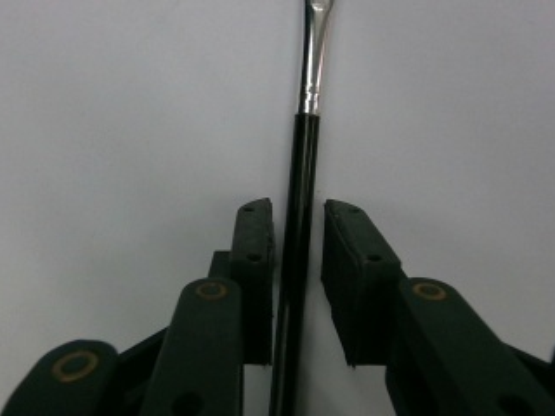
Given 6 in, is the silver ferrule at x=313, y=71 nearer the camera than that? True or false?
True
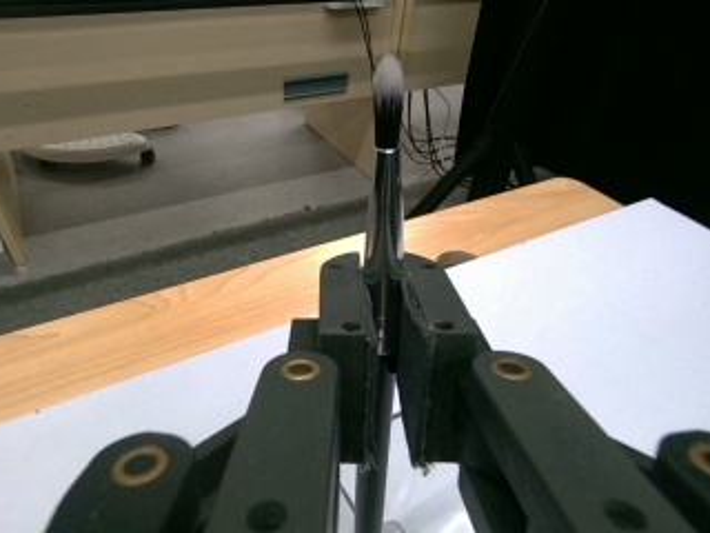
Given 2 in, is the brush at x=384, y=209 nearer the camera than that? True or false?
False
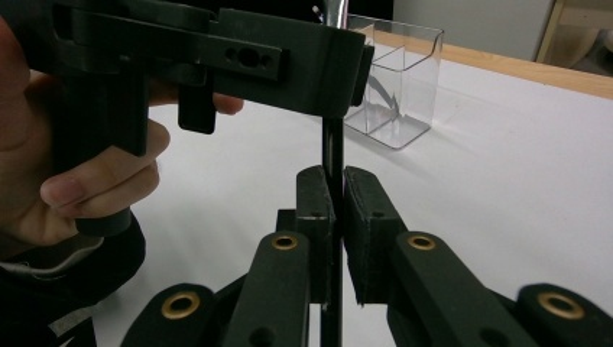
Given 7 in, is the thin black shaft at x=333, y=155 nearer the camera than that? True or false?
True
